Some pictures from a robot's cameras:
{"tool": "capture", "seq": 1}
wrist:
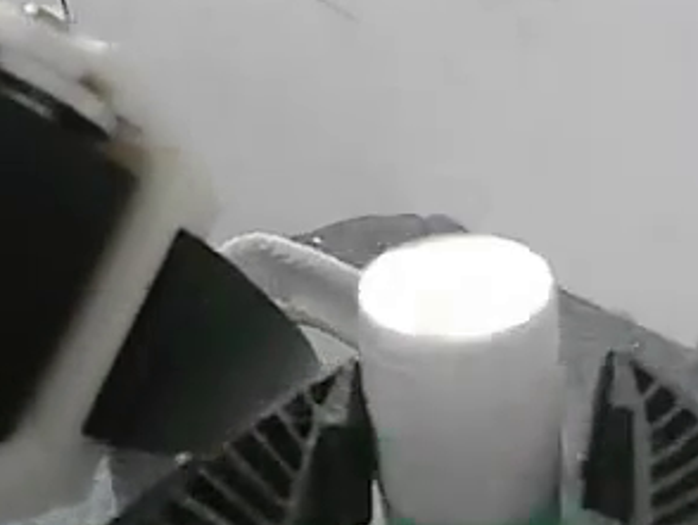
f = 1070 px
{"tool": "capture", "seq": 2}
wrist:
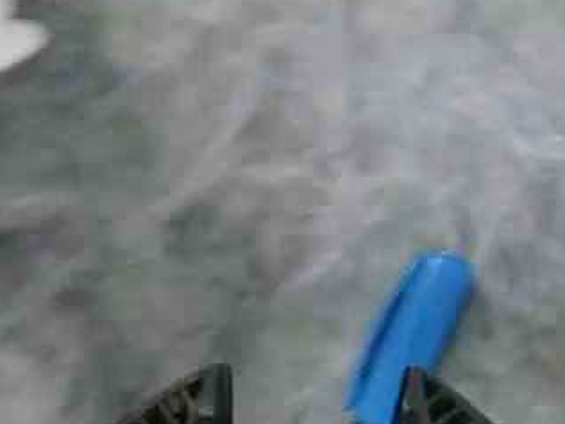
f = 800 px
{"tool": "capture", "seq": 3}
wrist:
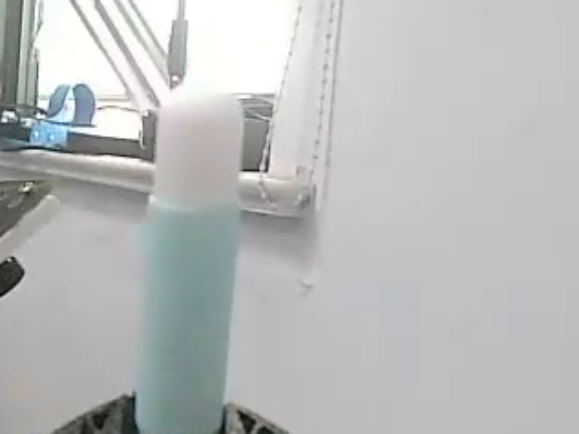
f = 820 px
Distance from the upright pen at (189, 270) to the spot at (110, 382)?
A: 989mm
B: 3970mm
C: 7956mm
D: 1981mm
A: 989mm
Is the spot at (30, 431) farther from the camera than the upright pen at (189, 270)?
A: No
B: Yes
B: Yes
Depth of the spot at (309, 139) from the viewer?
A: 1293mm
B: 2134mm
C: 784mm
C: 784mm
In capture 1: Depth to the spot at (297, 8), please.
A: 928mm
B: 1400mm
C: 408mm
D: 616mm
A: 928mm
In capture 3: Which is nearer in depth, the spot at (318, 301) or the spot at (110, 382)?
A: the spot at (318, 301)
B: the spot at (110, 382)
A: the spot at (318, 301)
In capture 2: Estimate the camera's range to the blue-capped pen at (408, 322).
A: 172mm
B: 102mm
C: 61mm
A: 172mm
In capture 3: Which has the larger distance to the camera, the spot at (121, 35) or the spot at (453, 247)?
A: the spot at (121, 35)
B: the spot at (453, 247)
A: the spot at (121, 35)
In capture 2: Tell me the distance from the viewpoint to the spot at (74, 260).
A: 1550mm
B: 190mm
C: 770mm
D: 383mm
B: 190mm
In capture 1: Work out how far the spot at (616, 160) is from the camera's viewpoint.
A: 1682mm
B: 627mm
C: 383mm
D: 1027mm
B: 627mm
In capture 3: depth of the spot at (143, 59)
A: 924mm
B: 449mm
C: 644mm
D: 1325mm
D: 1325mm
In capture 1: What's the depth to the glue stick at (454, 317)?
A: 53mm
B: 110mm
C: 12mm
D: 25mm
B: 110mm
